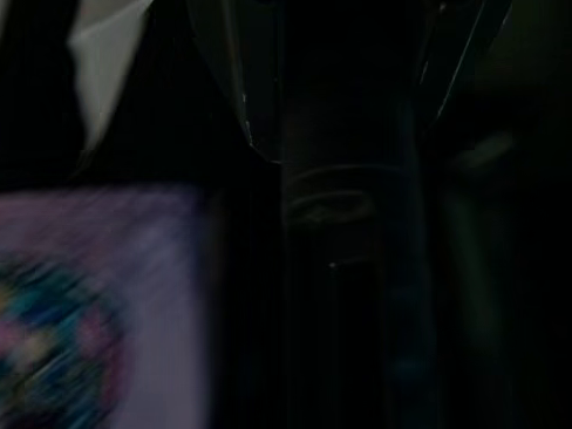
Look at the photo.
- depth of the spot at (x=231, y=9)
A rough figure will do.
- around 6 cm
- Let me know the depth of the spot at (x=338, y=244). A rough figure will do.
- around 6 cm
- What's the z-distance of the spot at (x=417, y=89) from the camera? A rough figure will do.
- around 7 cm
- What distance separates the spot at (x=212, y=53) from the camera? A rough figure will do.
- around 7 cm
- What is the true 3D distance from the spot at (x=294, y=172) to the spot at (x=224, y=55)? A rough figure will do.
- around 2 cm
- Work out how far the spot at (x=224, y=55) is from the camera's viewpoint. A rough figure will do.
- around 7 cm
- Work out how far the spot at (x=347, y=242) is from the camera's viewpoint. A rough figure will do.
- around 6 cm
